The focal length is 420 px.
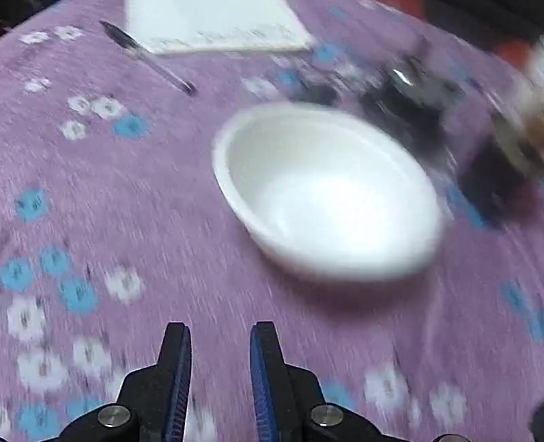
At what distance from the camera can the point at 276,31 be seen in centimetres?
38.6

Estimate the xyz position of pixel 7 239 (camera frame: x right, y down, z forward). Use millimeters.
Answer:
(-154, 10, 213)

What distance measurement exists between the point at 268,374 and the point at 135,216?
6.64 inches

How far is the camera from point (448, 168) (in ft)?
1.07

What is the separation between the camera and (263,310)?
0.22 meters

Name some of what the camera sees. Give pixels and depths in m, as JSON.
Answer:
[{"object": "pen", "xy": [148, 56], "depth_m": 0.333}, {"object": "desk", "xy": [22, 161], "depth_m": 0.244}]

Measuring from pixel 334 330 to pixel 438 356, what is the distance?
6.8 cm

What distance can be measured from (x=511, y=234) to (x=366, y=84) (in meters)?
0.17

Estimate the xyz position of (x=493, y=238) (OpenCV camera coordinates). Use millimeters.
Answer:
(172, 13, 293)

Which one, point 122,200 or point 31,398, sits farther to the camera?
point 122,200

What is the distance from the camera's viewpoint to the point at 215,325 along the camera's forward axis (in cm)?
21.3

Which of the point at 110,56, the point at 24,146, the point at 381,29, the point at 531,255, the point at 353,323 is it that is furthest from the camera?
the point at 381,29

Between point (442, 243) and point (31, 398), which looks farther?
point (442, 243)

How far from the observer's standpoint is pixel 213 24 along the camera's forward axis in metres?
0.38

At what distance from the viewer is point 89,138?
26.9 centimetres

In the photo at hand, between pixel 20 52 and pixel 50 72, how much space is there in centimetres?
4.8

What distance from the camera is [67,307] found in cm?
20.0

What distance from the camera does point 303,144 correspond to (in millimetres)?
269
